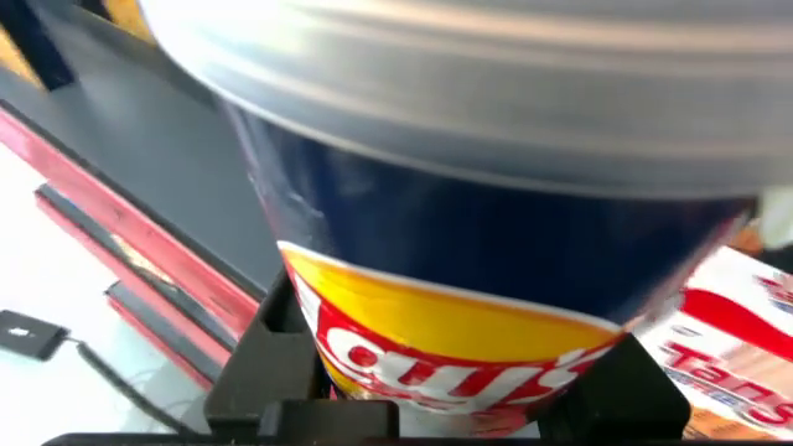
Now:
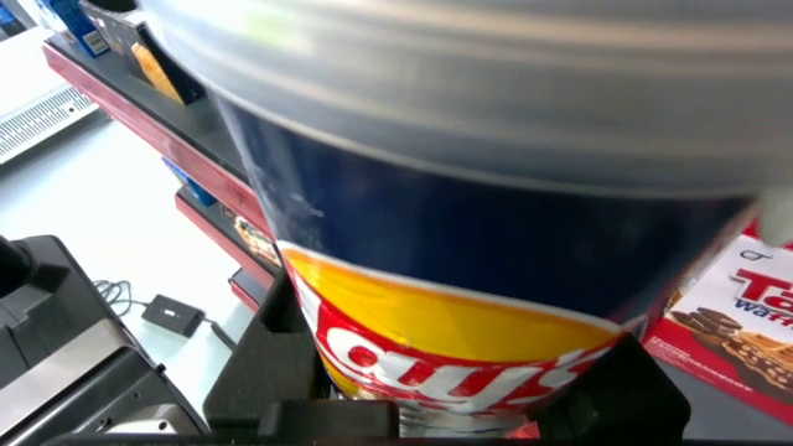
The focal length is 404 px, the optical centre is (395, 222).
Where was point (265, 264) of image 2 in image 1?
[149, 278]
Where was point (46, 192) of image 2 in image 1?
out of view
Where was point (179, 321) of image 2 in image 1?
[32, 341]
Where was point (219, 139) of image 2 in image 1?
[93, 139]
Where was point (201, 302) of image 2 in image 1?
[62, 320]
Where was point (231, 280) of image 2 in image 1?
[107, 293]
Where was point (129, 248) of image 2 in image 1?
out of view
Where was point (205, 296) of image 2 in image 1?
[68, 312]
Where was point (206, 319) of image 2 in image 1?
[70, 338]
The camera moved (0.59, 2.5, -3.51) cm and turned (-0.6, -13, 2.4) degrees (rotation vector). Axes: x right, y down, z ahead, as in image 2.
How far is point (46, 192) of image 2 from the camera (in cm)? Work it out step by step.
In image 1: out of view, so can't triangulate
Estimated depth ~ 200.8 cm
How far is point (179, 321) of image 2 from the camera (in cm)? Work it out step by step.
In image 1: (32, 341)
Lens distortion: small
Corrected for the turn = (32, 341) rotated by (0.6, 13, -2.4) degrees = (176, 330)
Disparity in y = 330 - 321 = 9 px, too small to triangulate
Estimated depth ~ 141.6 cm
